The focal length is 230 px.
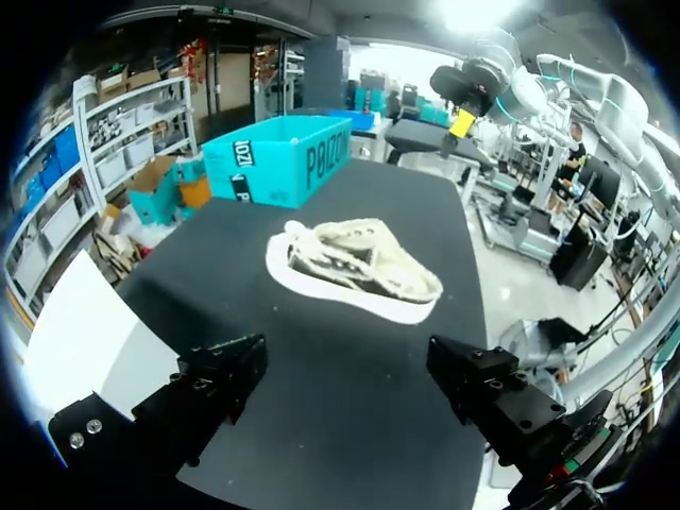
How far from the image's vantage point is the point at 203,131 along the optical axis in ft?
6.219

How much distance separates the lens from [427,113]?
7.295 feet

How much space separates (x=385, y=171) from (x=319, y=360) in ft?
2.061

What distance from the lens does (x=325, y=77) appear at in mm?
1289

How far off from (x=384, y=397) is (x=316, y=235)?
223 mm

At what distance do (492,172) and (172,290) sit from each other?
352.5cm

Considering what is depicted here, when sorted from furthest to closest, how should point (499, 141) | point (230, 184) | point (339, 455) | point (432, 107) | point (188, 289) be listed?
point (499, 141)
point (432, 107)
point (230, 184)
point (188, 289)
point (339, 455)

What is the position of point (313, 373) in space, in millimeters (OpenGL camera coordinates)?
(-43, -131, -242)

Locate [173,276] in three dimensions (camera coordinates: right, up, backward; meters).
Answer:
(-0.328, -0.025, -0.323)

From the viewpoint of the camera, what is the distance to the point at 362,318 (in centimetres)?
30.4

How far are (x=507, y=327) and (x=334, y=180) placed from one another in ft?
4.318

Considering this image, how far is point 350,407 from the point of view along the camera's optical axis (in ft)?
0.707

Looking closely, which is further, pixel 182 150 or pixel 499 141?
pixel 499 141

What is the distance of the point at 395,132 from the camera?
1.295 metres

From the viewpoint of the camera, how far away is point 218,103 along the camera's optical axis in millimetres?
1653

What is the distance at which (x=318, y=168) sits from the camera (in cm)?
52.3

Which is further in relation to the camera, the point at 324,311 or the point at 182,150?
the point at 182,150
